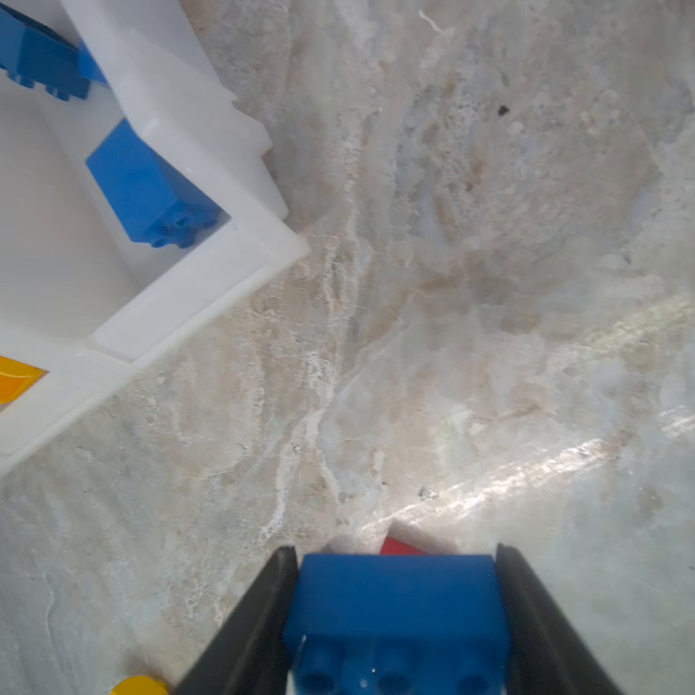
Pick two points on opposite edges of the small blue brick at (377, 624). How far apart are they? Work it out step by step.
Real span ~ 4.1 cm
Edge pixels: (286, 624), (506, 624)
Apparent span = 506 - 286 = 220 px
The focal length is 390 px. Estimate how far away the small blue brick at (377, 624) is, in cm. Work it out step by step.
Distance from the camera = focal length * real span / apparent span = 390 * 4.1 / 220 = 7.3 cm
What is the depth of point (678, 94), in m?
0.141
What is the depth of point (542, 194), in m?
0.158
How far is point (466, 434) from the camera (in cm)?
18.8
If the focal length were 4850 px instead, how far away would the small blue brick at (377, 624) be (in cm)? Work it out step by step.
Distance from the camera = focal length * real span / apparent span = 4850 * 4.1 / 220 = 90.4 cm
